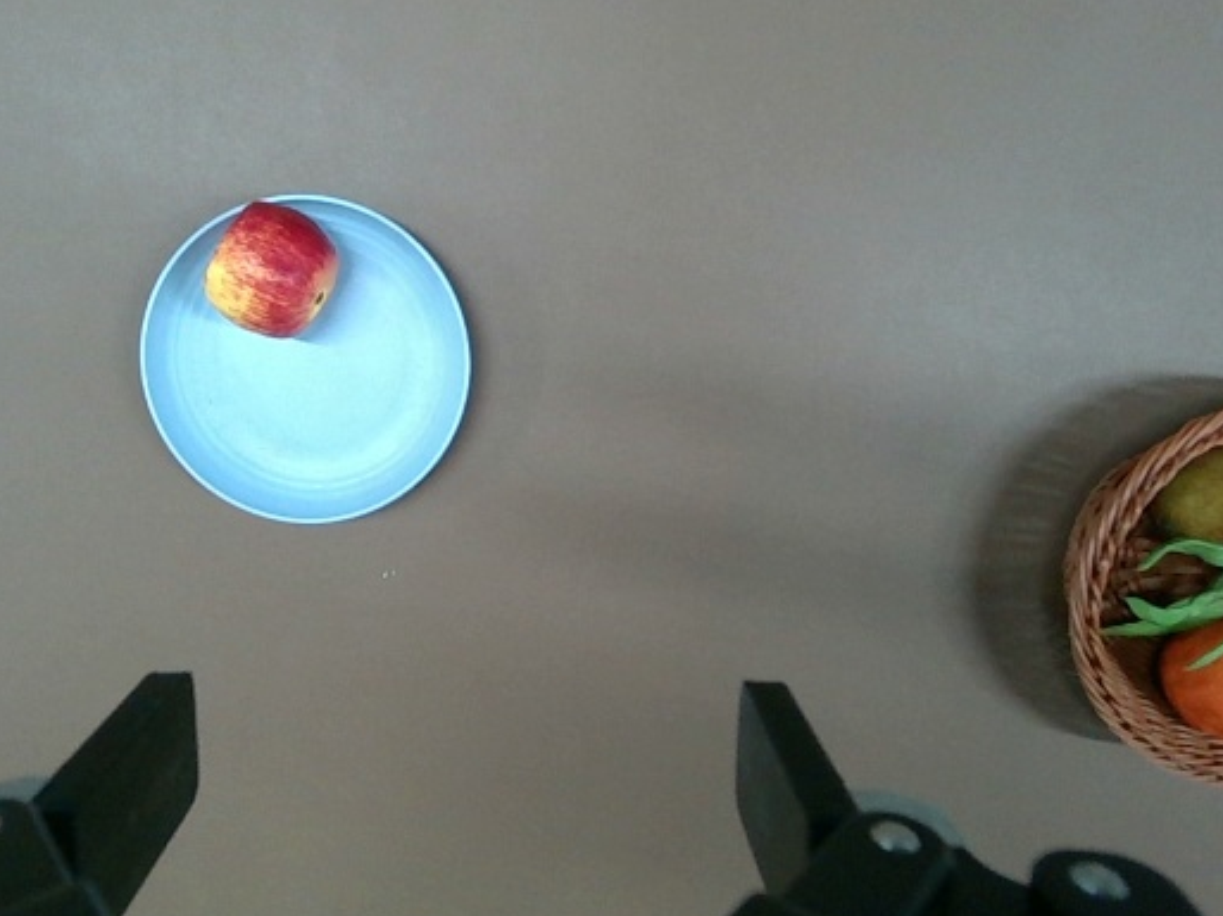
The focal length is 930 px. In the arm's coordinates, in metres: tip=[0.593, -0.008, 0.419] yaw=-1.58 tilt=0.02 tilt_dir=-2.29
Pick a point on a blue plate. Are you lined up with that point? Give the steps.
Blue plate: at (317, 412)
Going straight down, the gripper lands at: (501, 417)
Offset right in the picture ~ -0.116 m
Offset up in the picture ~ 0.006 m
Picture right, in the arm's axes = (cos(yaw), sin(yaw)) = (cos(-1.58), sin(-1.58)) = (-0.009, -1.000)
Picture up, in the arm's axes = (-sin(yaw), cos(yaw)) = (1.000, -0.009)
Move = offset right * picture right + offset up * picture up = -0.116 * (-0.009, -1.000) + 0.006 * (1.000, -0.009) = (0.007, 0.116) m
New position = tip + move = (0.593, -0.008) + (0.007, 0.116) = (0.600, 0.108) m
Length of the move = sqrt(0.007**2 + 0.116**2) = 0.116 m
Lined up (within 0.02 m)? 0.116 >= 0.02, so no
